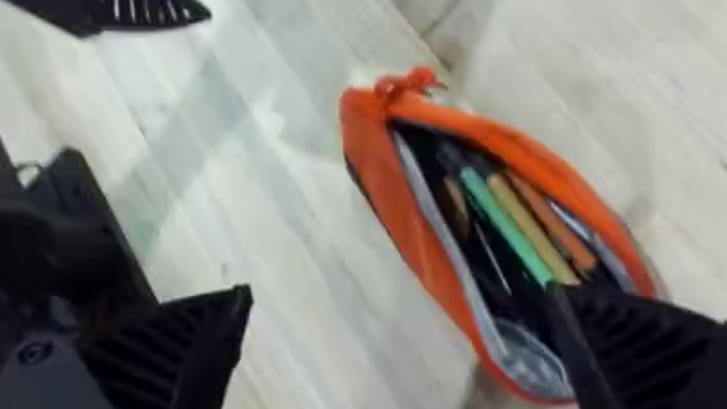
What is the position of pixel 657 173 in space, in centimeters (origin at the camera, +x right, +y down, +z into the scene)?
(17.8, -1.9, 39.0)

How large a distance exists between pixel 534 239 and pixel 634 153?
0.291 ft

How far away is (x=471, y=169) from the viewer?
1.271 feet

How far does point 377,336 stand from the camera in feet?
1.46

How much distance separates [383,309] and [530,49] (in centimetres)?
20.1

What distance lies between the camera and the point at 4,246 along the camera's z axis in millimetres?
451

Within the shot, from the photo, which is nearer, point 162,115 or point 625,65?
point 625,65

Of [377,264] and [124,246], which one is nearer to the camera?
[377,264]

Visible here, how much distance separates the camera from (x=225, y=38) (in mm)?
549

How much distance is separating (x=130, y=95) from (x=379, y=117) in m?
0.30

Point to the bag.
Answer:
[383, 176]

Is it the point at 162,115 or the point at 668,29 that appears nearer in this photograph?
the point at 668,29

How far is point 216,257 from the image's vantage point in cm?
51.3

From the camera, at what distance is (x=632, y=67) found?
1.338ft

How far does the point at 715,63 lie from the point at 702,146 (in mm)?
51

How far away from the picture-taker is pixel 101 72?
600 mm

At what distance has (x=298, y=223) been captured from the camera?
0.49 m

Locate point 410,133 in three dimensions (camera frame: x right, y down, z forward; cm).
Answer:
(2.6, -3.9, 36.6)
